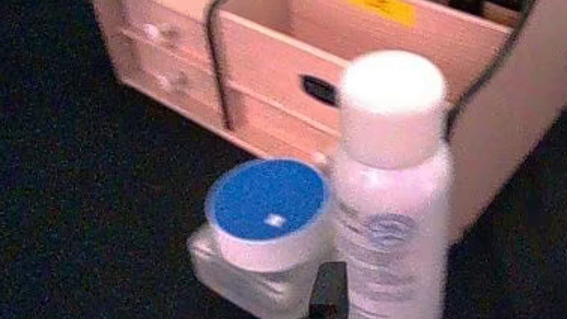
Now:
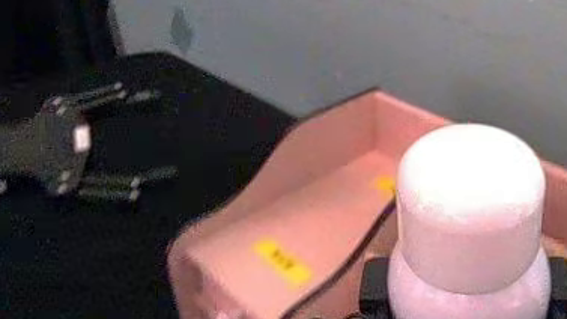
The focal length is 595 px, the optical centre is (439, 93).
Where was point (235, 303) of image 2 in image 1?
[163, 14]
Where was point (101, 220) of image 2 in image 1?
[8, 2]
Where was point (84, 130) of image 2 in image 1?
out of view
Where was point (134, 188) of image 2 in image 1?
out of view
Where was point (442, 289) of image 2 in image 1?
moved
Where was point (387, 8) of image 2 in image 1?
out of view
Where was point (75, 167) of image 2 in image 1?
out of view
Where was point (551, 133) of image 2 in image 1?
out of view
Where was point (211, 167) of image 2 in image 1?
out of view
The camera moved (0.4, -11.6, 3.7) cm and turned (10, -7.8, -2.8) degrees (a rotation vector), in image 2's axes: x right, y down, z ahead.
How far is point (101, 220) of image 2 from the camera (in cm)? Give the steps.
Match in image 1: (8, 2)
Lens distortion: too large to triangulate
Estimated depth ≈ 53.4 cm
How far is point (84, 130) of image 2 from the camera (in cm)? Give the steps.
Match in image 1: out of view, so can't triangulate
Estimated depth ≈ 41.0 cm
